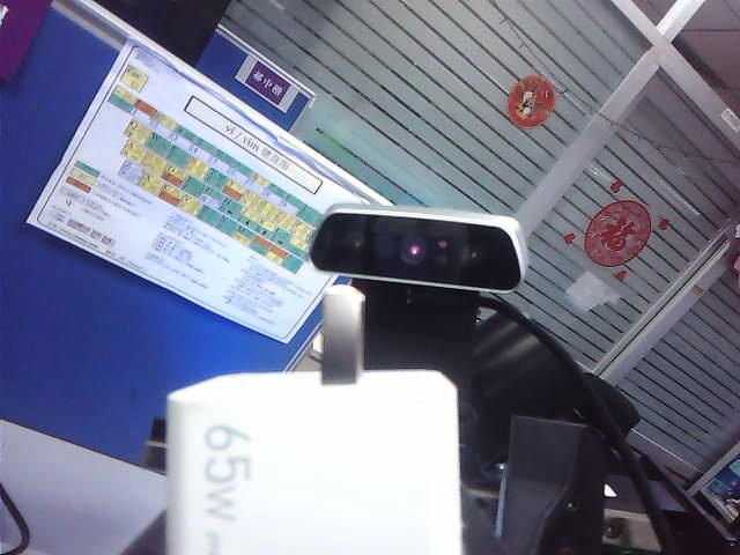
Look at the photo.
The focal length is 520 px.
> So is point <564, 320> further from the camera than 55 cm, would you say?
yes
